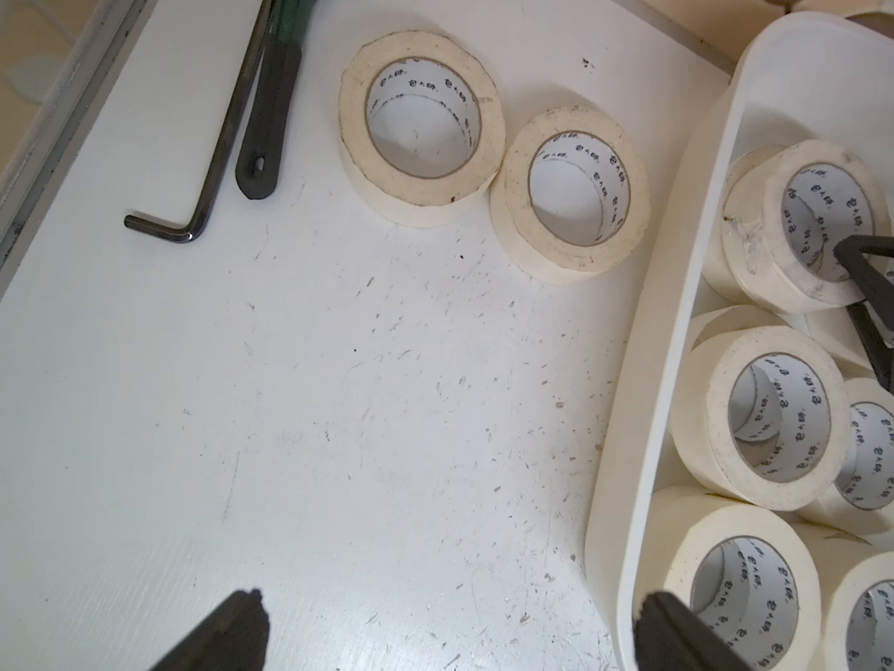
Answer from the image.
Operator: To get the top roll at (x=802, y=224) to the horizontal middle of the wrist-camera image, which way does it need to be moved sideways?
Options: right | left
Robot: left
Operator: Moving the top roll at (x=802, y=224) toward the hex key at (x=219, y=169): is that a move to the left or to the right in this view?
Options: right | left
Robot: left
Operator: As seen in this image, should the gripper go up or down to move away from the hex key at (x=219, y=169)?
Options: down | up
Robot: down
